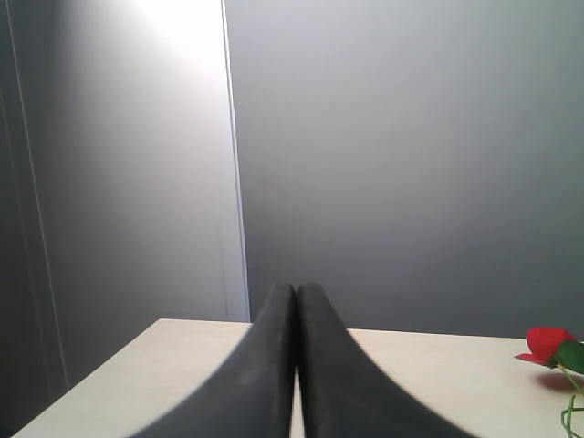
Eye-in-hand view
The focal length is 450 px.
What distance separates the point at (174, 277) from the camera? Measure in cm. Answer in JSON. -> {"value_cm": 99.9}
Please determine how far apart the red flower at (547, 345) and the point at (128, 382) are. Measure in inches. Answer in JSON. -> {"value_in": 21.7}
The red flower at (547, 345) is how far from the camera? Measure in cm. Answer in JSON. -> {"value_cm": 55.7}
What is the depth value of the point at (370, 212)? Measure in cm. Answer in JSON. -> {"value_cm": 83.8}
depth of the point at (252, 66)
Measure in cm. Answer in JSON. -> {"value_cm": 75.8}
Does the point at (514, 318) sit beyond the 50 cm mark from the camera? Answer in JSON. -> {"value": true}
